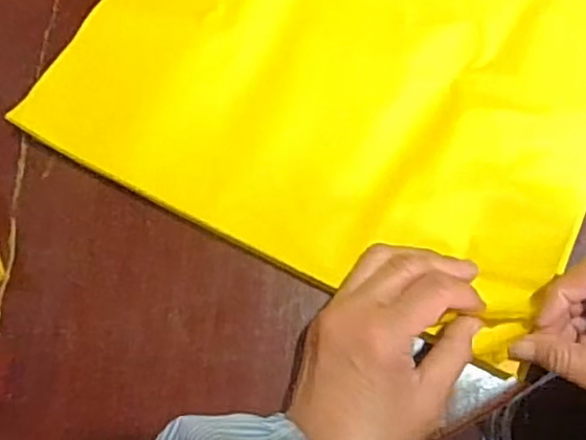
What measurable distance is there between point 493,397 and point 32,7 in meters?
0.43

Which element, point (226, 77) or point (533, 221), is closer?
point (533, 221)

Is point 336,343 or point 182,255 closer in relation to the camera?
point 336,343

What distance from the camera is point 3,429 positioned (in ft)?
1.34

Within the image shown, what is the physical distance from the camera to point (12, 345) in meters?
0.42

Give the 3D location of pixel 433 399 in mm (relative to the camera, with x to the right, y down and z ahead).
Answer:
(75, 94, 340)

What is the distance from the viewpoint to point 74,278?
1.413ft

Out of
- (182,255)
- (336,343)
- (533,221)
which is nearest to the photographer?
(336,343)

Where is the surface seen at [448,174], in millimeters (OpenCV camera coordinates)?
(101, -30, 403)

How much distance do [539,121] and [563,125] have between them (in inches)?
0.67

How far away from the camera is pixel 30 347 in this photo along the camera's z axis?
421 millimetres

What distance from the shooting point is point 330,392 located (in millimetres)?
332

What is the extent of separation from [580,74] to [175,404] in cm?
34.0

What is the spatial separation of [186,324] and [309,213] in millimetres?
104

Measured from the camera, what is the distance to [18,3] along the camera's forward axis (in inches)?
19.22

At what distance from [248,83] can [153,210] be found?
0.347 feet

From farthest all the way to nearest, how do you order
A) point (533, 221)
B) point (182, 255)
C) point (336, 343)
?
point (182, 255)
point (533, 221)
point (336, 343)

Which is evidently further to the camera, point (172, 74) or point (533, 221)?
point (172, 74)

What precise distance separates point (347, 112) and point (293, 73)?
4.7 centimetres

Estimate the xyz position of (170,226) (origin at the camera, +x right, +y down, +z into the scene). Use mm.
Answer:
(-80, 3, 431)

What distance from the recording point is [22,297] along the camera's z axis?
1.415 ft

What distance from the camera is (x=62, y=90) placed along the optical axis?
17.12 inches

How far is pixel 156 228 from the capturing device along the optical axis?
0.43 m
